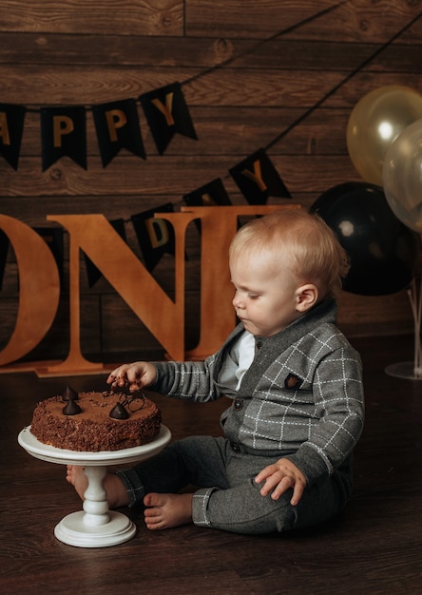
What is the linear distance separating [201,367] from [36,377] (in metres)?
1.15

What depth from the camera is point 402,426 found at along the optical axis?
226cm

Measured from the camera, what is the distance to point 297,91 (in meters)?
3.23

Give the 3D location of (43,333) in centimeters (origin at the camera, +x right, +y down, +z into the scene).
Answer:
(-54, 12, 290)

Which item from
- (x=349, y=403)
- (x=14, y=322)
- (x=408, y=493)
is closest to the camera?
(x=349, y=403)

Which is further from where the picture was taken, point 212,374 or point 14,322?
point 14,322

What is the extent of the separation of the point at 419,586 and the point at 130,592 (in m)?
0.45

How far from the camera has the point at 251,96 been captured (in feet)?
10.4

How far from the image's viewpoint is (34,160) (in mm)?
2986

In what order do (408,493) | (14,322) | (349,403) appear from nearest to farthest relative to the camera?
1. (349,403)
2. (408,493)
3. (14,322)

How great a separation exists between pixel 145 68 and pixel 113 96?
0.15m

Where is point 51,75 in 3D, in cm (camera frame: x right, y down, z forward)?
(-53, -73, 296)

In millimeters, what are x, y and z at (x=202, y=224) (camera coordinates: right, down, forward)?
(-27, -241, 2963)

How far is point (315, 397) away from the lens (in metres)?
1.56

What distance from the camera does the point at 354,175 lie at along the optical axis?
3.35 meters

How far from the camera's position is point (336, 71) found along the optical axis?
3273 mm

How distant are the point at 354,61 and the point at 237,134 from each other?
1.75 ft

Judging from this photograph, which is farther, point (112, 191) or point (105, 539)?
point (112, 191)

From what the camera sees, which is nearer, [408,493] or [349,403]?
[349,403]

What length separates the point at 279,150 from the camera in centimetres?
324

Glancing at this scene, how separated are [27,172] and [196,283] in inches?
28.0

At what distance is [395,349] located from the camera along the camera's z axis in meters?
3.20

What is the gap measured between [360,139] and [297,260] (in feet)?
4.47
